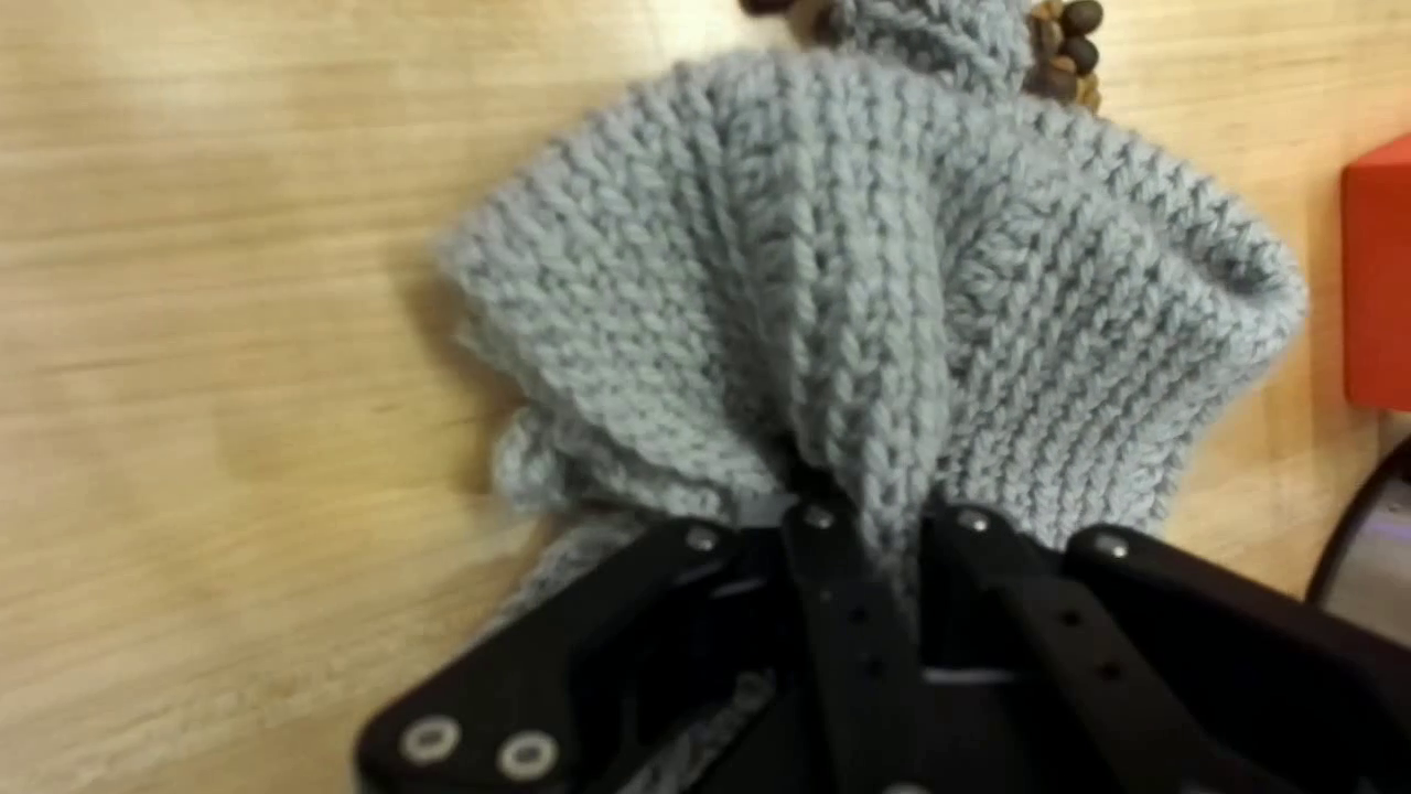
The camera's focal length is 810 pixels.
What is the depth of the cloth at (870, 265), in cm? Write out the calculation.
Actual span ≈ 7.8 cm
Edge pixels: (824, 45), (922, 509)
Apparent span = √((922 - 824)² + (509 - 45)²) = 474 px
Depth = focal length × actual span / apparent span = 810 × 7.8 / 474 = 13.3 cm
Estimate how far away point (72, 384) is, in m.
0.12
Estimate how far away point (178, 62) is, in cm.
11.6
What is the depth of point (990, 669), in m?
0.10
